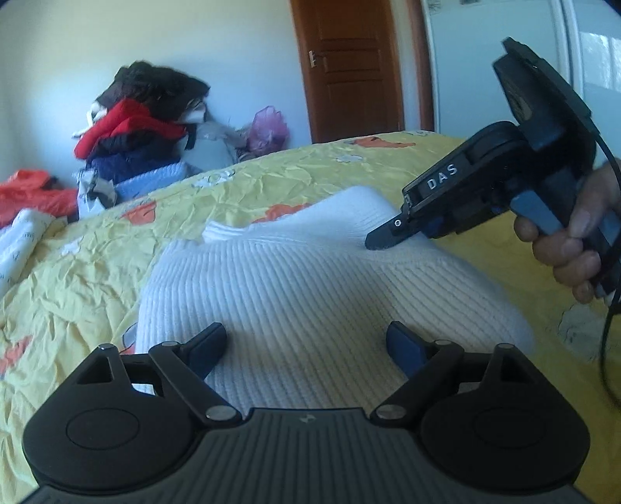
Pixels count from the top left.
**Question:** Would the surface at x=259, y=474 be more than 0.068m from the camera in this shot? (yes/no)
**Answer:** No.

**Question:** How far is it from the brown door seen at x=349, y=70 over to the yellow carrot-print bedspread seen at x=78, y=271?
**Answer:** 2.395m.

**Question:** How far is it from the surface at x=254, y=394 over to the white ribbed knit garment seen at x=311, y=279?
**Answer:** 0.078m.

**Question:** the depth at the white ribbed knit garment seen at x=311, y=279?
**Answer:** 0.171m.

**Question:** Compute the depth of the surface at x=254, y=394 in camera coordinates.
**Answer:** 0.113m.

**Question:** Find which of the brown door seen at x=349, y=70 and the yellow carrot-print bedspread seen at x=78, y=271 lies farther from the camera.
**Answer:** The brown door.

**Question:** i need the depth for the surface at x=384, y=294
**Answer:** 0.153m.

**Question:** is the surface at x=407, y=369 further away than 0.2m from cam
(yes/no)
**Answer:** No.

